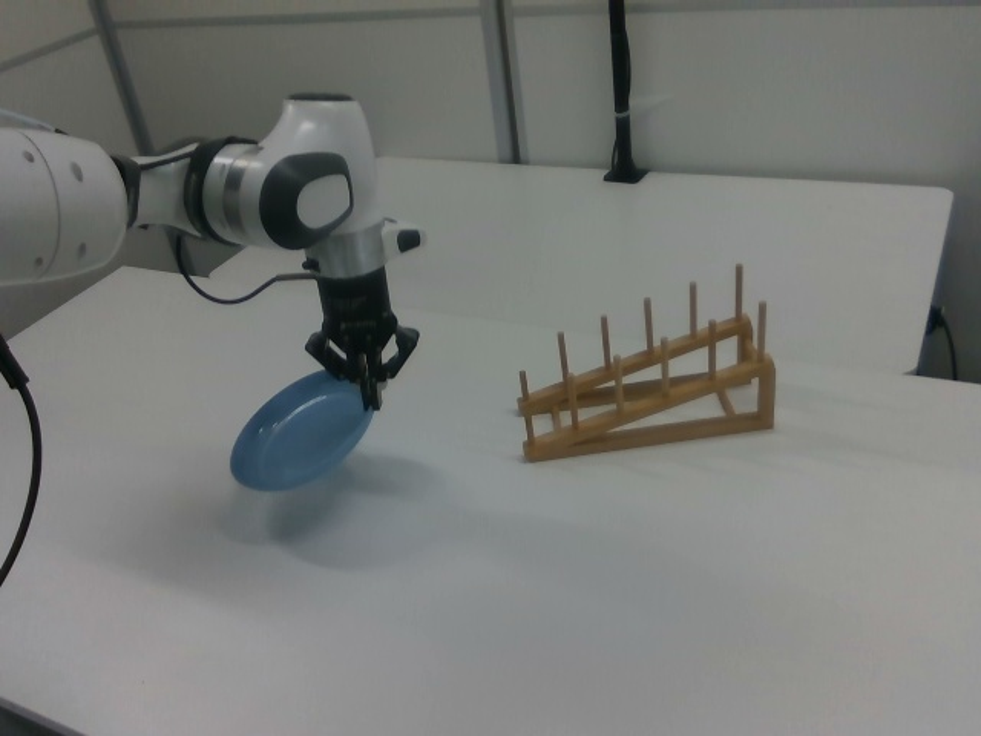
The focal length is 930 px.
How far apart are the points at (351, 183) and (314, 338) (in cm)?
20.3
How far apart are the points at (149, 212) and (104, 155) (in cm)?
16.9
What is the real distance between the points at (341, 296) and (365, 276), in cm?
3.4
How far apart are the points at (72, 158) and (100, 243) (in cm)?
6.1
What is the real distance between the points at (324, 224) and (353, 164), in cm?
7.9
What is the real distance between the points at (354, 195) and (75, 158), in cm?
31.2
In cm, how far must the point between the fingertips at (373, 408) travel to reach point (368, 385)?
2.9
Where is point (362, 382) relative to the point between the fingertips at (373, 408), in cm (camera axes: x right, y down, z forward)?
-0.8, -3.1, -2.9
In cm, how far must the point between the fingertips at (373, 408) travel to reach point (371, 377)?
4.9
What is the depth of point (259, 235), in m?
0.856
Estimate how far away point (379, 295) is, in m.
0.994
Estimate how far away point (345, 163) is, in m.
0.905
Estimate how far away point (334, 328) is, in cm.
102.6
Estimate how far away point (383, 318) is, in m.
1.017
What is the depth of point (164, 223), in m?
0.889
